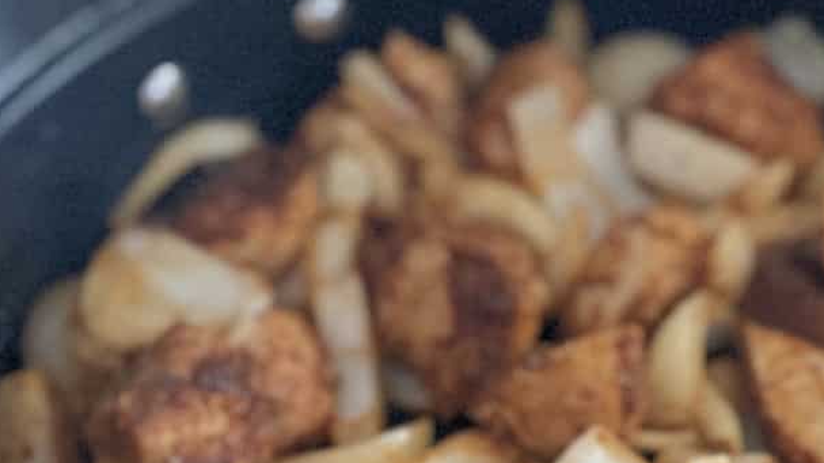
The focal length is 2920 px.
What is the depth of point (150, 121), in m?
0.63
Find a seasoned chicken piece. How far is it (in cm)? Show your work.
Position in the image: (217, 402)
Edges: (98, 446), (323, 364)
Apparent size = √((323 − 98)² + (446 − 364)²) = 239 px
Physical size ≈ 4.9 cm
Distance = focal length × physical size / apparent size = 2920 × 4.9 / 239 = 59.9 cm
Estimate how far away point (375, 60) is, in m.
0.66
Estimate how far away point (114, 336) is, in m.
0.61
